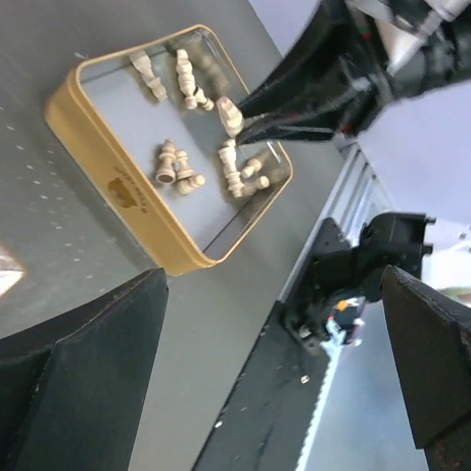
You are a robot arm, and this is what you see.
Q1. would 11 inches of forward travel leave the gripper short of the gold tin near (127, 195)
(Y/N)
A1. N

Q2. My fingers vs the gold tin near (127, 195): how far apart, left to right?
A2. 4.5 inches to the left, roughly.

